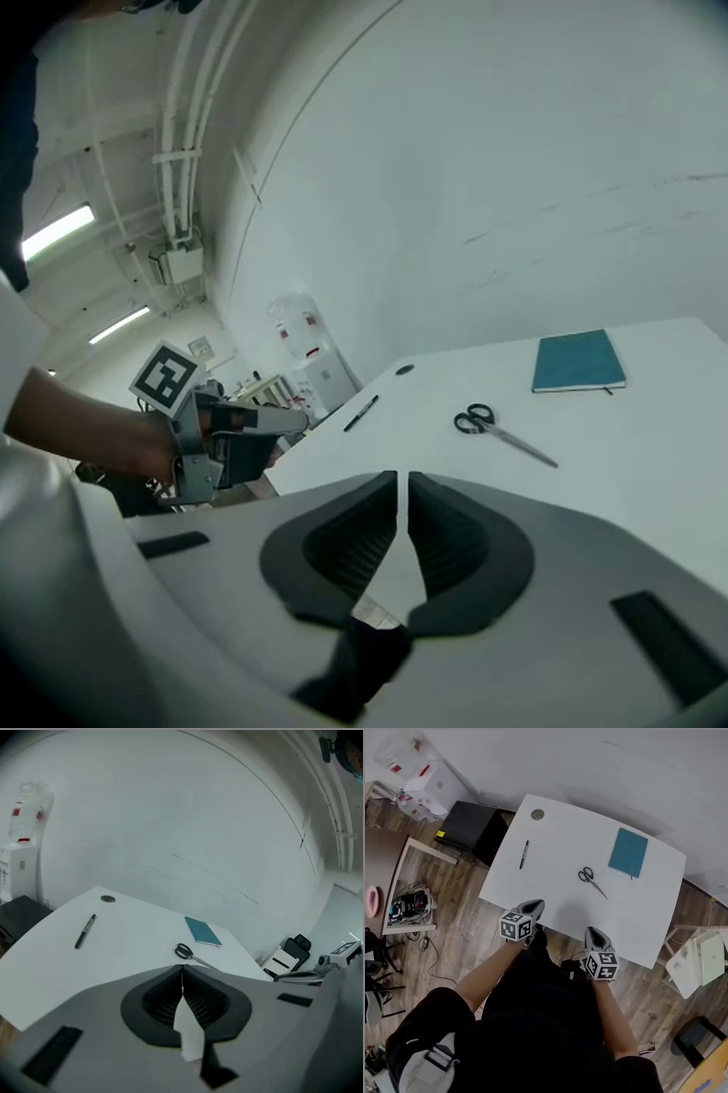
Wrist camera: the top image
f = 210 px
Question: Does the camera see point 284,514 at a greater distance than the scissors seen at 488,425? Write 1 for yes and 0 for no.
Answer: 0

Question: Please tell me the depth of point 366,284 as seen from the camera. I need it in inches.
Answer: ~41.9 in

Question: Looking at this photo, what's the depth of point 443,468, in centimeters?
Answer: ~26.8 cm

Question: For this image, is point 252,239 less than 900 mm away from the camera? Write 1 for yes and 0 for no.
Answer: 0

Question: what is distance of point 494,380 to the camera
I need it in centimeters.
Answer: ~39.2 cm

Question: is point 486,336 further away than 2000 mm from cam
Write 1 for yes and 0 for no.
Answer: 0

